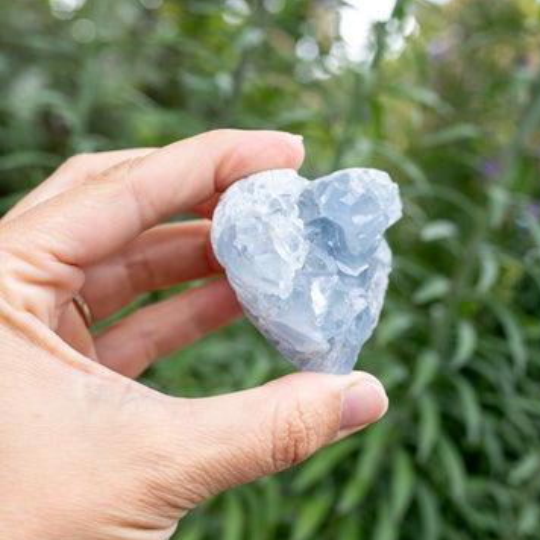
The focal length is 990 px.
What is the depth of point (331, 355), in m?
0.258
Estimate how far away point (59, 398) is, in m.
0.221
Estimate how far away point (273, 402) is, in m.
0.228
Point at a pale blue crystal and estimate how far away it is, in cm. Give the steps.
Pixel: (310, 260)
Edges: (291, 169), (329, 372)
Apparent size = √((329 − 291)² + (372 − 169)²) = 207 px
True size ≈ 5.3 cm
Depth = focal length × true size / apparent size = 990 × 5.3 / 207 = 25.3 cm
